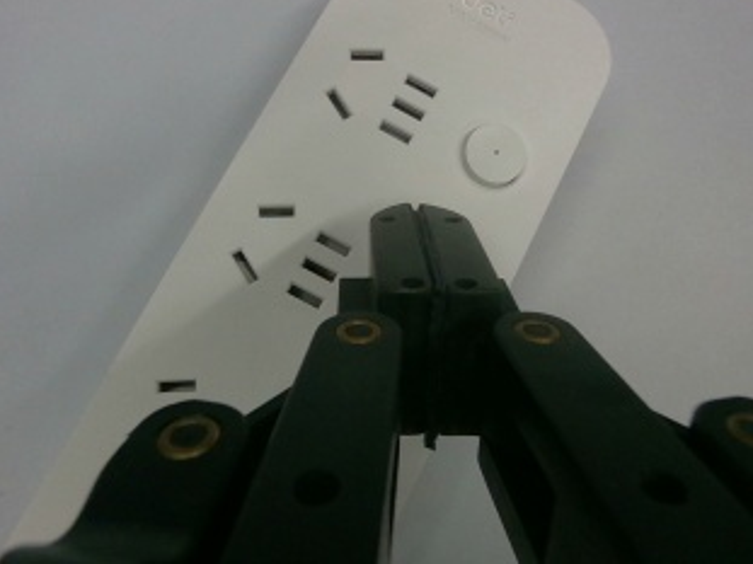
**Question:** Where would the white power strip be in the camera's coordinate system (x right, y down, z forward)? Give x, y, z in centimetres.
**Answer:** (0.5, -2.5, 12.0)

**Question:** How is the round button positioned relative to the camera? Give its x, y, z in centimetres, where the axes are x right, y down, z forward.
**Answer:** (2.7, -2.7, 12.1)

